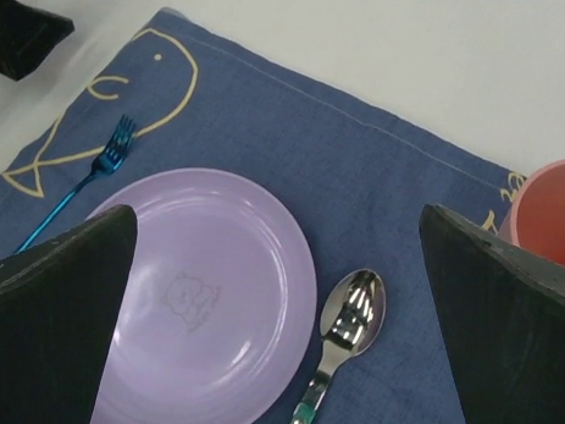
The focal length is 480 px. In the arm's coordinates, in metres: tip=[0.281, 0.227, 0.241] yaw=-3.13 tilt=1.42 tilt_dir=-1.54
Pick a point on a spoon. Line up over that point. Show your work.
Spoon: at (353, 313)
Spot straight below the gripper: (313, 341)
Error right in the image ≈ 0.029 m
Error up in the image ≈ 0.014 m
Image right, in the arm's axes = (cos(yaw), sin(yaw)) = (cos(-3.13), sin(-3.13)) = (-1.000, -0.012)
Image up, in the arm's axes = (-sin(yaw), cos(yaw)) = (0.012, -1.000)
Move = error right * image right + error up * image up = 0.029 * (-1.000, -0.012) + 0.014 * (0.012, -1.000) = (-0.029, -0.014) m
Goal = tip + move = (0.281, 0.227) + (-0.029, -0.014) = (0.252, 0.213) m
Distance to move = sqrt((-0.029)^2 + (-0.014)^2) = 0.032 m
Lined up before the move (within 0.02 m)? 0.032 >= 0.02, so no
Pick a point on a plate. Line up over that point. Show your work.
Plate: at (211, 336)
Spot straight below the gripper: (313, 341)
Error right in the image ≈ -0.073 m
Error up in the image ≈ 0.005 m
Image right, in the arm's axes = (cos(yaw), sin(yaw)) = (cos(-3.13), sin(-3.13)) = (-1.000, -0.012)
Image up, in the arm's axes = (-sin(yaw), cos(yaw)) = (0.012, -1.000)
Move = error right * image right + error up * image up = -0.073 * (-1.000, -0.012) + 0.005 * (0.012, -1.000) = (0.073, -0.004) m
Goal = tip + move = (0.281, 0.227) + (0.073, -0.004) = (0.354, 0.223) m
Distance to move = sqrt(0.073^2 + (-0.004)^2) = 0.073 m
Lined up before the move (within 0.02 m)? 0.073 >= 0.02, so no
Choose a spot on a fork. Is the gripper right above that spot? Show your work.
Fork: at (114, 153)
Spot straight below the gripper: (313, 341)
Error right in the image ≈ -0.174 m
Error up in the image ≈ 0.160 m
Image right, in the arm's axes = (cos(yaw), sin(yaw)) = (cos(-3.13), sin(-3.13)) = (-1.000, -0.012)
Image up, in the arm's axes = (-sin(yaw), cos(yaw)) = (0.012, -1.000)
Move = error right * image right + error up * image up = -0.174 * (-1.000, -0.012) + 0.160 * (0.012, -1.000) = (0.176, -0.158) m
Goal = tip + move = (0.281, 0.227) + (0.176, -0.158) = (0.457, 0.069) m
Distance to move = sqrt(0.176^2 + (-0.158)^2) = 0.237 m
Lined up (within 0.02 m)? 0.237 >= 0.02, so no
